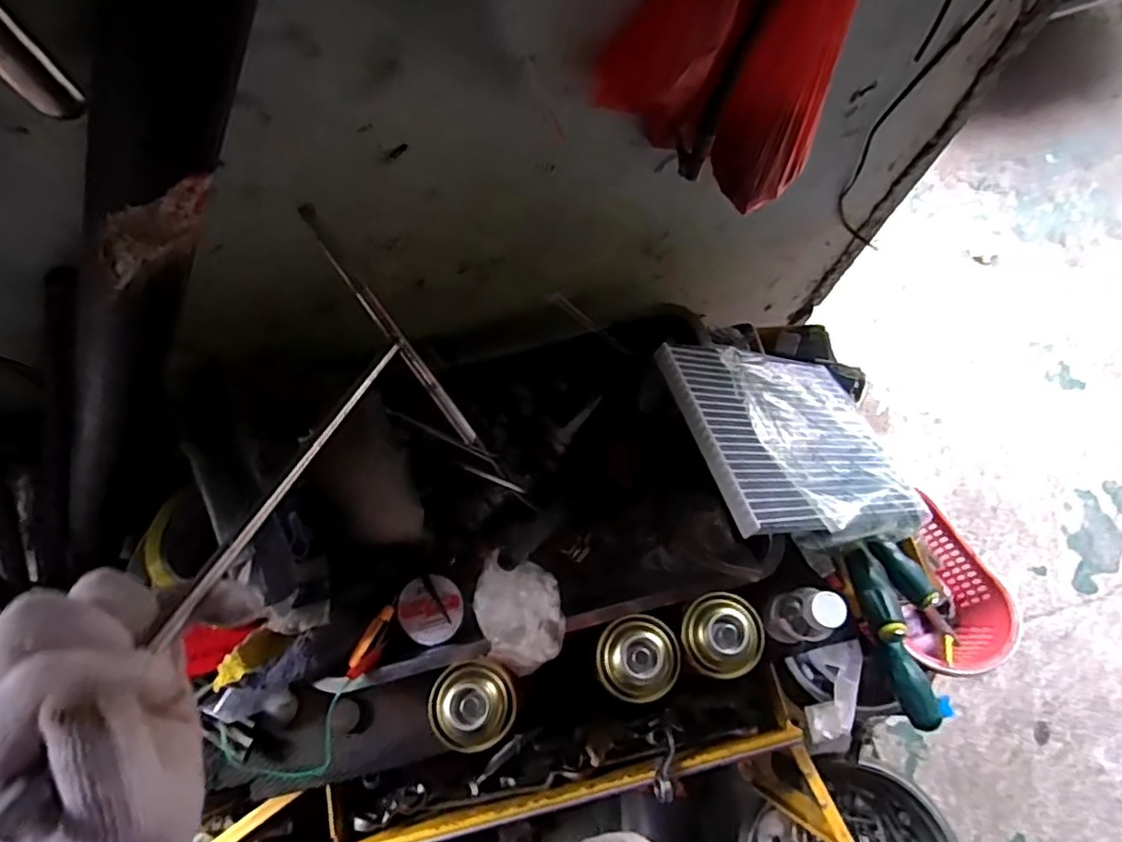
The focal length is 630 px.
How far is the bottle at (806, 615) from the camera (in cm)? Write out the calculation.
Endpoints: (764, 615), (848, 615)
Physical size: about 7.3 cm
Size in pixels = 848 - 764 = 84 px
Distance from the camera = focal length * physical size / size in pixels = 630 * 7.3 / 84 = 54.8 cm
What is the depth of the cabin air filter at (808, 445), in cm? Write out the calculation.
Endpoints: (656, 351), (928, 519)
Physical size: about 29.8 cm
Size in pixels = sqrt((928 - 656)^2 + (519 - 351)^2) = 320 px
Distance from the camera = focal length * physical size / size in pixels = 630 * 29.8 / 320 = 58.7 cm
